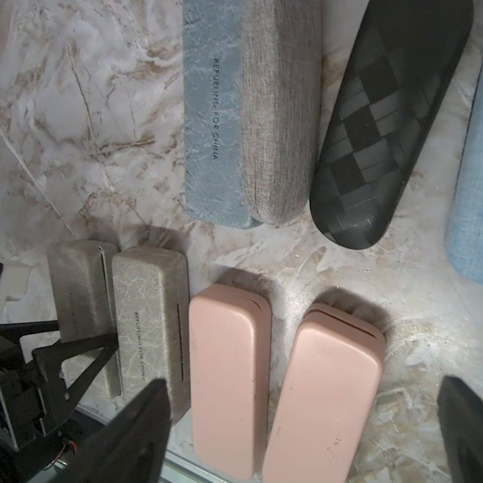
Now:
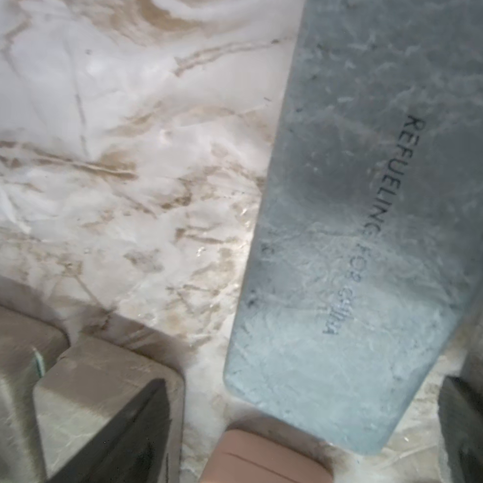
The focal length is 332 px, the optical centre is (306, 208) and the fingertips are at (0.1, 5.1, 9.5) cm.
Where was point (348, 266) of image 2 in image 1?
[213, 123]
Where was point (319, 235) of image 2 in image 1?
[202, 114]
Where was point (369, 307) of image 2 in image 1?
[224, 138]
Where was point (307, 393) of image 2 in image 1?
[215, 196]
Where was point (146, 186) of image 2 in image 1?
[159, 145]
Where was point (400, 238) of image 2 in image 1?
[224, 103]
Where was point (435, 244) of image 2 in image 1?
[234, 100]
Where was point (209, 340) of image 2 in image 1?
[194, 225]
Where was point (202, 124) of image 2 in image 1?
[176, 106]
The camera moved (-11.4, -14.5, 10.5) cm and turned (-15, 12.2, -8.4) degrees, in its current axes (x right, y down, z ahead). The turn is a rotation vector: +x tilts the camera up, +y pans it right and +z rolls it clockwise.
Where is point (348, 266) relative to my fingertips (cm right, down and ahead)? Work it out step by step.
Same point in image 1: (213, 123)
Lens distortion: small
With the camera's turn undone = (213, 123) rotated by (15, -12.2, 8.4) degrees = (137, -14)
Parallax in y = -14 − 266 = -280 px
Pixels from centre = -14 − 208 = -222 px
Depth = (focal length × move down − pixels from centre × move ahead) / parallax = (332 × (-14.5) − (-222) × 10.5) / (-280) = (-4814 − (-2331)) / (-280) = -2483 / (-280) = 8.9 cm
Right of the camera = (x − centre x) × depth / focal length = (348 − 306) × 8.9 / 332 = 1.1 cm
Down from the camera = (y − centre y) × depth / focal length = (266 − 208) × 8.9 / 332 = 1.6 cm
From the fingertips = (right, down, depth) − fingertips = (1.1, 1.6, 8.9) − (0.1, 5.1, 9.5) = (1.0, -3.5, -0.6) cm
If I closed now, would that point be between the fingertips? no
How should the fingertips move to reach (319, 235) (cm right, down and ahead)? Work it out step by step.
Same point in image 1: (202, 114)
Lens distortion: small
With the camera's turn undone = (202, 114) rotated by (15, -12.2, 8.4) degrees = (123, -31)
Parallax in y = -31 − 235 = -266 px
Pixels from centre = -31 − 208 = -239 px
Depth = (focal length × move down − pixels from centre × move ahead) / parallax = (332 × (-14.5) − (-239) × 10.5) / (-266) = (-4814 − (-2509.5)) / (-266) = -2304.5 / (-266) = 8.7 cm
Right of the camera = (x − centre x) × depth / focal length = (319 − 306) × 8.7 / 332 = 0.3 cm
Down from the camera = (y − centre y) × depth / focal length = (235 − 208) × 8.7 / 332 = 0.7 cm
From the fingertips = (right, down, depth) − fingertips = (0.3, 0.7, 8.7) − (0.1, 5.1, 9.5) = (0.2, -4.4, -0.8) cm
If I closed now, would that point be between the fingertips? no
